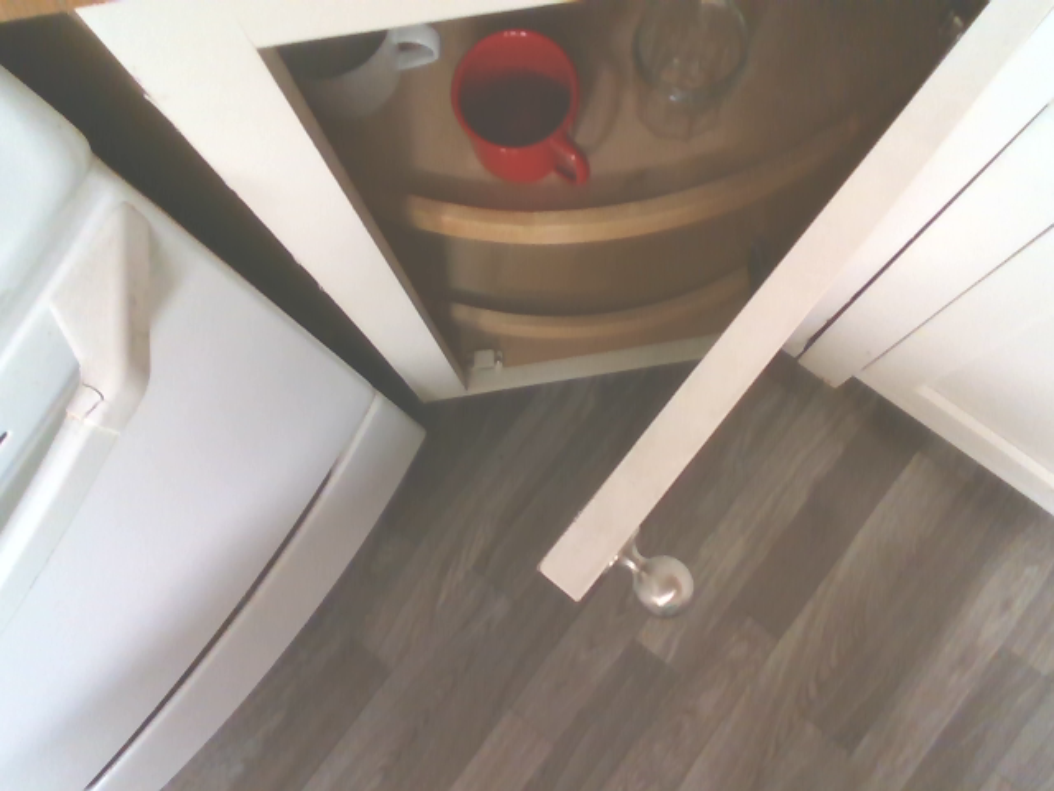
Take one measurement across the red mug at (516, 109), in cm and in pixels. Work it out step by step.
True span ≈ 8.7 cm
Endpoints: (457, 117), (576, 102)
Span in pixels = √((576 - 457)² + (117 - 102)²) = 120 px
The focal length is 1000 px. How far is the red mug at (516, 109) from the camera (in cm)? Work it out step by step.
Distance from the camera = focal length × true span / span in pixels = 1000 × 8.7 / 120 = 72.5 cm
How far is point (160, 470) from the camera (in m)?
0.586
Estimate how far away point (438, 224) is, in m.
0.738
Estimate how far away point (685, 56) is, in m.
0.730
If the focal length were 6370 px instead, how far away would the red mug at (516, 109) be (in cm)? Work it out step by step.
Distance from the camera = focal length × true span / span in pixels = 6370 × 8.7 / 120 = 461.8 cm
